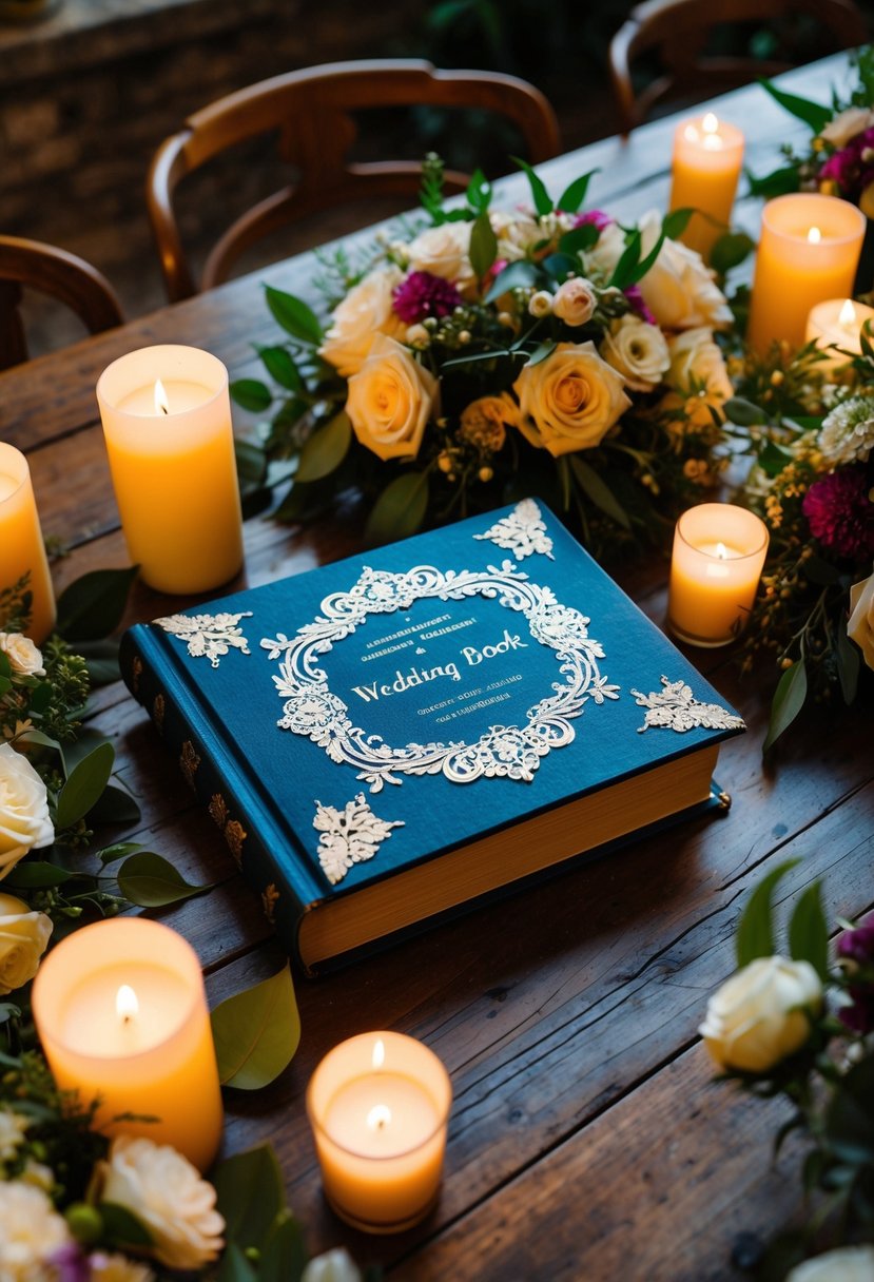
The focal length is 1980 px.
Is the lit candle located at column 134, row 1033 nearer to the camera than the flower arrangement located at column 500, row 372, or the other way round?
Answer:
The lit candle
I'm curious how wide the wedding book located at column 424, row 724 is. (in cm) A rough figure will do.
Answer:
20 centimetres
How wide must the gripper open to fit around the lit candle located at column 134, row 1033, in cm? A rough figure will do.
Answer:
8 centimetres
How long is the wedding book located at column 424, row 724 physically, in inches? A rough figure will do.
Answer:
12 inches
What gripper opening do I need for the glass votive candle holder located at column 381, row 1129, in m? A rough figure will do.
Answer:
0.06 metres
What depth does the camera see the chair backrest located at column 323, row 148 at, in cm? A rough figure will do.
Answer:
172 centimetres
